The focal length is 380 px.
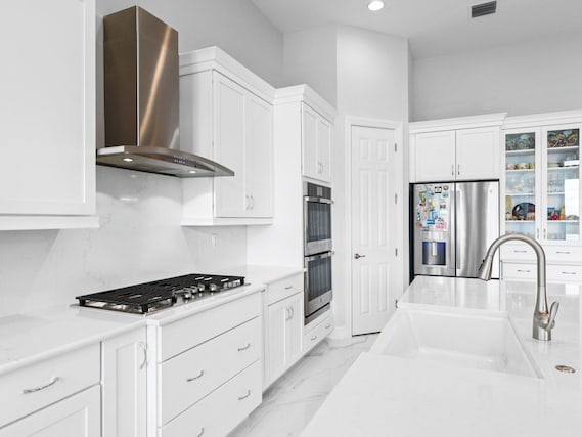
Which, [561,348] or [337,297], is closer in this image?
[561,348]

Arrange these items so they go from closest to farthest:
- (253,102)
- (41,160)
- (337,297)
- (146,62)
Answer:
(41,160) < (146,62) < (253,102) < (337,297)

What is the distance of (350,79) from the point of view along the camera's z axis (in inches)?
164

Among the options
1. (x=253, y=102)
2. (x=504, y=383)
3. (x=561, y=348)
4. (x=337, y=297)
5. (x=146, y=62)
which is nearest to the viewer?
(x=504, y=383)

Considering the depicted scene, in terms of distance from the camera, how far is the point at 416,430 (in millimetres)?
679

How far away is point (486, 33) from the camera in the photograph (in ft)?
14.7

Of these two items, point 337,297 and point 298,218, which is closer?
point 298,218

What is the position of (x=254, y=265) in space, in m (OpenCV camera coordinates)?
(-0.33, 0.42, 3.42)

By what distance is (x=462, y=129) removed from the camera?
4372 millimetres

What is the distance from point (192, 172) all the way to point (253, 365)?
1.26 m

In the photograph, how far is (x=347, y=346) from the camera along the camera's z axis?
3854 millimetres

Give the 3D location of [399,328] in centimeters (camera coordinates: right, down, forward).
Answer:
(44, 44, 153)

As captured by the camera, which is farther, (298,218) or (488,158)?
(488,158)

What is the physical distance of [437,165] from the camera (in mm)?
4476

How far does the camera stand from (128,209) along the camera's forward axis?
7.26 feet

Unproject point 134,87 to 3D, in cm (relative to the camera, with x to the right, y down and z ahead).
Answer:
(-79, -66, 193)

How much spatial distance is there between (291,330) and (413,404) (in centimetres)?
226

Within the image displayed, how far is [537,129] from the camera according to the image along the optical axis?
4235mm

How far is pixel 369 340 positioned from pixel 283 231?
1.64 meters

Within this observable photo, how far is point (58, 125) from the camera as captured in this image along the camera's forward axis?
1478 mm

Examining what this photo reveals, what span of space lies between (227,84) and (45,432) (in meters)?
2.12

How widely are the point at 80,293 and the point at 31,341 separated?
2.07ft

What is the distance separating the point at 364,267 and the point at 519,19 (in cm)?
322
